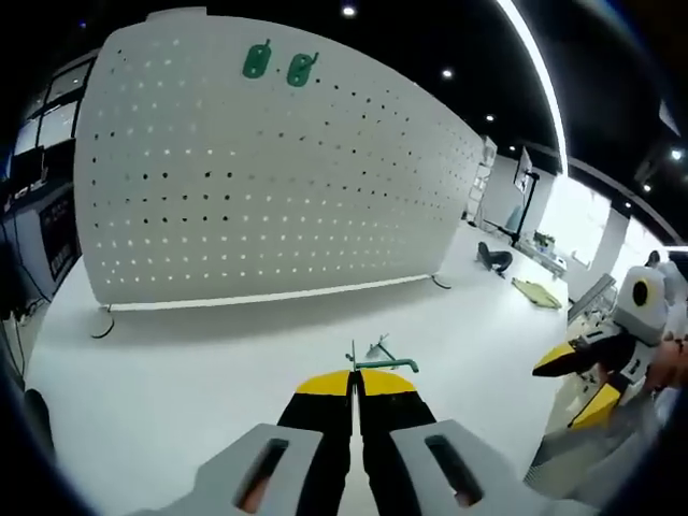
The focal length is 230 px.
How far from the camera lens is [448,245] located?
53.6 cm

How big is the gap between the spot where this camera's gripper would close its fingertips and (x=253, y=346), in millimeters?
170

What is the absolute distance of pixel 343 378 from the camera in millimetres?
95

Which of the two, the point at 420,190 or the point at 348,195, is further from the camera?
the point at 420,190

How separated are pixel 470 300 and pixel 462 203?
23.5 centimetres

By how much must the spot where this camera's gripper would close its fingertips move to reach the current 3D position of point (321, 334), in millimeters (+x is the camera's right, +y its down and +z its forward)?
(-34, 45, 170)

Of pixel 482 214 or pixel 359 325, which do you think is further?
pixel 482 214

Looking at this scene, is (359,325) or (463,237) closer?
(359,325)

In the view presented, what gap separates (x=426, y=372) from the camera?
272 mm

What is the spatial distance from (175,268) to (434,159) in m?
0.441

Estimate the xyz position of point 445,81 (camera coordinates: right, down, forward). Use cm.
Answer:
(157.9, -299.3, 258.4)

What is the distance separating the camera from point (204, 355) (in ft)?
0.670

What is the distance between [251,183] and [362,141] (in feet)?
0.513

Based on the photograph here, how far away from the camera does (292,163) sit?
0.810 ft

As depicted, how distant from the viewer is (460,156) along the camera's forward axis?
15.49 inches

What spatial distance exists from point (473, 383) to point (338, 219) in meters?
0.314

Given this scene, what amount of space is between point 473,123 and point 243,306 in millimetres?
5122

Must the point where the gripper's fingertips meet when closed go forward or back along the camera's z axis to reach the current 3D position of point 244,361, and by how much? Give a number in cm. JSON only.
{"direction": "forward", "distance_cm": 9.4}

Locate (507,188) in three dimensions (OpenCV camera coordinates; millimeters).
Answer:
(3586, -1693, 4034)

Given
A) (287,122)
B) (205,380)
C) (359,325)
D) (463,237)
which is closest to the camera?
(205,380)

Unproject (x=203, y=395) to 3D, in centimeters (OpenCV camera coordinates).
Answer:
(-14.4, 13.0, 16.3)

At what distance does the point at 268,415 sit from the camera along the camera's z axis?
171 mm

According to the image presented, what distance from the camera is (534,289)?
692 millimetres

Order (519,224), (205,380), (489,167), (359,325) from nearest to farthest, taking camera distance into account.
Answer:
(205,380) → (359,325) → (519,224) → (489,167)

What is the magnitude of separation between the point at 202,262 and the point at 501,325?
581mm

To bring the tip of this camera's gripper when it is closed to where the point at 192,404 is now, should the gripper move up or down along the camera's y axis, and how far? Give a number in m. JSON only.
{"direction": "down", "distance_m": 0.085}

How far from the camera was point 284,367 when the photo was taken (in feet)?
0.758
